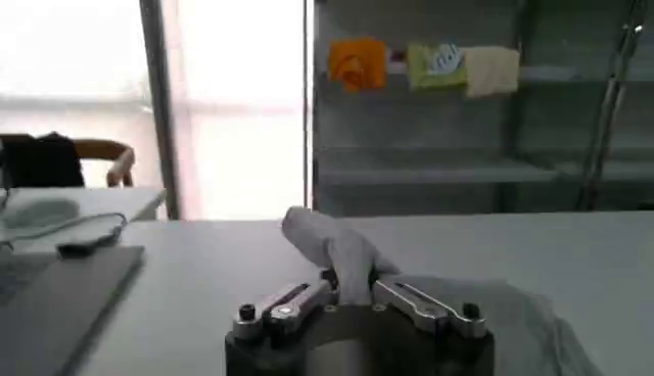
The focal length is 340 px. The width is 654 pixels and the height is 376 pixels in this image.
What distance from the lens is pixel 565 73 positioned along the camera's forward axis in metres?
1.164

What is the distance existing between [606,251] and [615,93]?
845mm

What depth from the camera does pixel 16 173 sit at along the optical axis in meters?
1.294

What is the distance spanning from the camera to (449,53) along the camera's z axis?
107.9 cm

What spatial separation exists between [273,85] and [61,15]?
3.135ft

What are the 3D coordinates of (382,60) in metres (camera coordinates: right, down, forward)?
(0.171, -0.412, 1.056)

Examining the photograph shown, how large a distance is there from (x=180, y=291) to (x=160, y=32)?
149.7cm

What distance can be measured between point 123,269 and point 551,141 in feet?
4.896

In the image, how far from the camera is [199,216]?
1.767 metres

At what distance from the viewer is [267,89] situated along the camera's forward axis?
1.593 metres

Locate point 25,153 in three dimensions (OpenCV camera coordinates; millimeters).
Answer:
(-1193, -151, 1317)

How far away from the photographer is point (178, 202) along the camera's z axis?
173.7 centimetres

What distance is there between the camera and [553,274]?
44.8cm

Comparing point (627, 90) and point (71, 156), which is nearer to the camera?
point (71, 156)

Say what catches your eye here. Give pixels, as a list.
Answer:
- shirt [337,250]

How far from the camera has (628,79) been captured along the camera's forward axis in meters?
1.131

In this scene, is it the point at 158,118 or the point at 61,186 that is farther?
the point at 158,118

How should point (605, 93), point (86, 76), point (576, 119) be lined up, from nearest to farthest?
point (605, 93), point (576, 119), point (86, 76)
